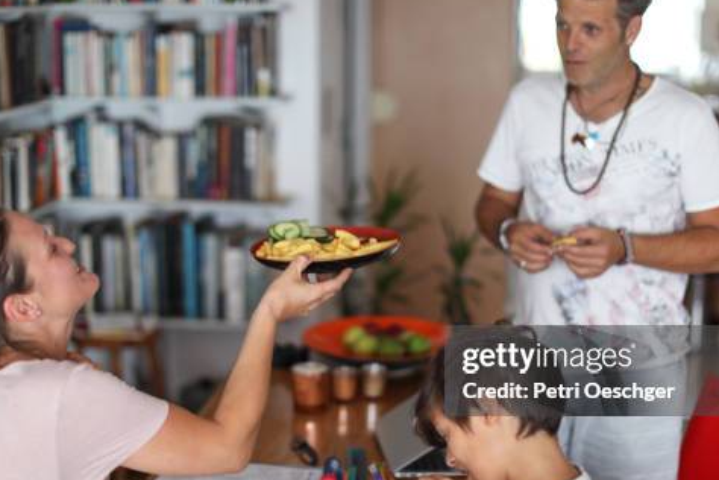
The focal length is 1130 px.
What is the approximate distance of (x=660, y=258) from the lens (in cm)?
207

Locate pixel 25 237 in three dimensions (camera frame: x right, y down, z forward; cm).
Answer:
(-44, 0, 150)

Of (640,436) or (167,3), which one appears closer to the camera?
(640,436)

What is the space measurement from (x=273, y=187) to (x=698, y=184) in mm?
2165

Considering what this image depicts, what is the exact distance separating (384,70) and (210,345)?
1548 millimetres

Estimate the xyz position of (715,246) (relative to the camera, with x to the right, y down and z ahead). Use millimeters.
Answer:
(658, 13, 2095)

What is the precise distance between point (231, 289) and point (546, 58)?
6.43ft

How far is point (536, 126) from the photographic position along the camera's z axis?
2232mm

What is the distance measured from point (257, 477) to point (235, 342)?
2354mm

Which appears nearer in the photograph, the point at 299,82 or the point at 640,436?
the point at 640,436

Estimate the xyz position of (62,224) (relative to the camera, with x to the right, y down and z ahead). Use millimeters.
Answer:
(-1076, -58, 4113)

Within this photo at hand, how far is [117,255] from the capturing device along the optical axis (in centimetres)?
405

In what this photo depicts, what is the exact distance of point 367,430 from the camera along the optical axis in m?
2.20

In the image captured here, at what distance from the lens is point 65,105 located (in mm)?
4108

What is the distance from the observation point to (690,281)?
7.52 feet

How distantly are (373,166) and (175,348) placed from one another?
134cm

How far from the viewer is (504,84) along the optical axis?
503 centimetres

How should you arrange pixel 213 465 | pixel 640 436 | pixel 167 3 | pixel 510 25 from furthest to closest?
1. pixel 510 25
2. pixel 167 3
3. pixel 640 436
4. pixel 213 465

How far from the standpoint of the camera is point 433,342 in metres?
2.57

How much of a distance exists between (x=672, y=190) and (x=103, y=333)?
2.27 meters

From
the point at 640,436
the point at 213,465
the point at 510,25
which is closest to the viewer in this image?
the point at 213,465

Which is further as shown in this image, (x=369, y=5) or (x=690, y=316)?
(x=369, y=5)

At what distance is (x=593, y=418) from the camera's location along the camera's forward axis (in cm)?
207
